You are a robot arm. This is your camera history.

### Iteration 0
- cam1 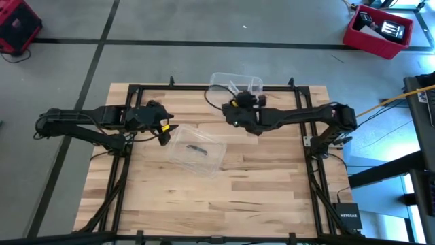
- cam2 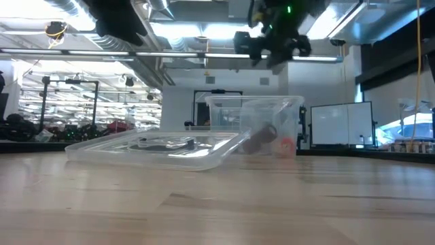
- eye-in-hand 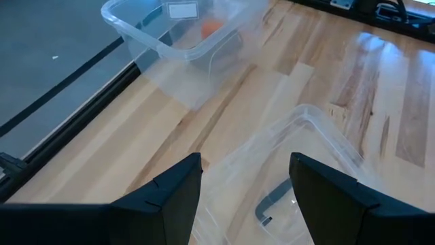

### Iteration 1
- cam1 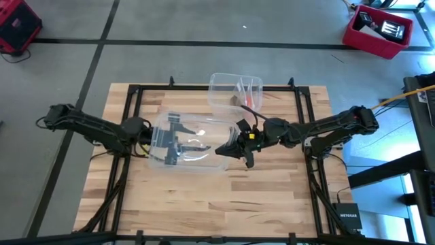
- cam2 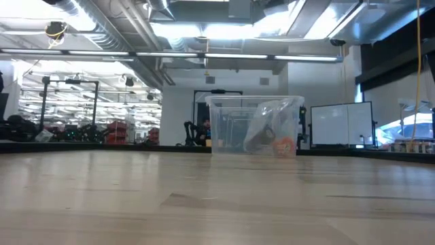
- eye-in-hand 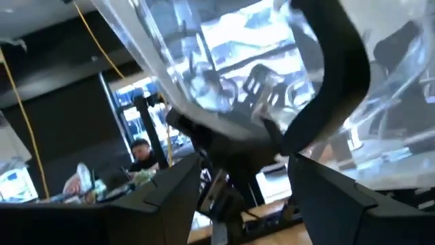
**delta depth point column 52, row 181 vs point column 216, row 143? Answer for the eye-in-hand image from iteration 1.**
2.956 metres

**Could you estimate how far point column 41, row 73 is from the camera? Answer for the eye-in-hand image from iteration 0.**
1.582 metres

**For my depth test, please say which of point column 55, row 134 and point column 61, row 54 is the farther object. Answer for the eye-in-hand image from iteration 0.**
Point column 61, row 54

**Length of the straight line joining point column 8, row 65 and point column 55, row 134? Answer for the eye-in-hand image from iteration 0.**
1.853 metres

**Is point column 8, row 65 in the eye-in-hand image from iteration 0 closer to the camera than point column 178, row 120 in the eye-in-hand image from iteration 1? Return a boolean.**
False

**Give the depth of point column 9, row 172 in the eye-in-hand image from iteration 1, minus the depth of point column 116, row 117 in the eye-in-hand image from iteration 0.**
2.891 metres

